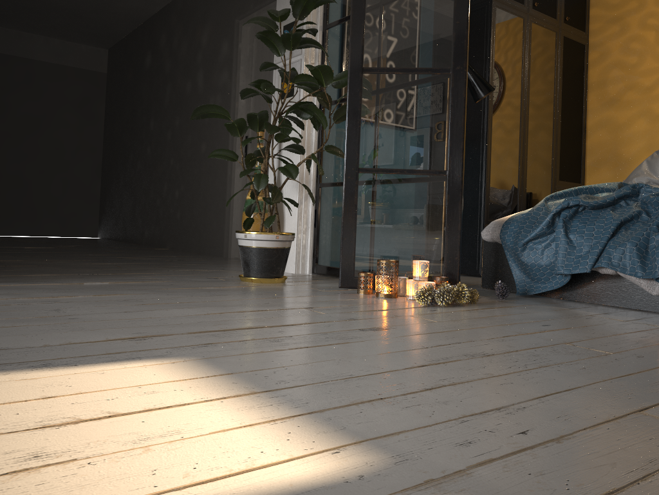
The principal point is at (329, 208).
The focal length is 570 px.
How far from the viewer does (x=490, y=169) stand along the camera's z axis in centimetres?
443

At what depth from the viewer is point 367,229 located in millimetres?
3112

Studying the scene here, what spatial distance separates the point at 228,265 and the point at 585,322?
2.83 metres

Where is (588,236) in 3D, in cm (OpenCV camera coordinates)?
(132, 14, 290)

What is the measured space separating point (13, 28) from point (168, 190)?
3922 millimetres

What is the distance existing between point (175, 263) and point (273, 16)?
211 centimetres

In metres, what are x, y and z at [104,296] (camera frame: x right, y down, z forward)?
(-0.98, 0.38, 2.47)

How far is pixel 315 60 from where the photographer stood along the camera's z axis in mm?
4124

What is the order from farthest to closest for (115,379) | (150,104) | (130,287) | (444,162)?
(150,104)
(444,162)
(130,287)
(115,379)

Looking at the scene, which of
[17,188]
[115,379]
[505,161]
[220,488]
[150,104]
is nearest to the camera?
[220,488]

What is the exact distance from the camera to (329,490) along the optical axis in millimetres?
752

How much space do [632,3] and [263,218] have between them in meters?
3.93

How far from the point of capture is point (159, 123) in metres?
7.05

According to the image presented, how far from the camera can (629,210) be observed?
114 inches

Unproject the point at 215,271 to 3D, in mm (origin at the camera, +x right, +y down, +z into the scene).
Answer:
(-784, 435, 3930)

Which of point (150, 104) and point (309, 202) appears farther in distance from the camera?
point (150, 104)

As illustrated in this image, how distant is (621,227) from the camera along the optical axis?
9.42 ft

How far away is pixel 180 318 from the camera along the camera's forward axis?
2.00m

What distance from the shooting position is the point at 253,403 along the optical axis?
110cm

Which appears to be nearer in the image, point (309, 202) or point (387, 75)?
point (387, 75)

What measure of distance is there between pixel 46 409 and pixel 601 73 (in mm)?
5400

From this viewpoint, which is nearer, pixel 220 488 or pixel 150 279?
pixel 220 488

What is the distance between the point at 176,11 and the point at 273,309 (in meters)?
5.52
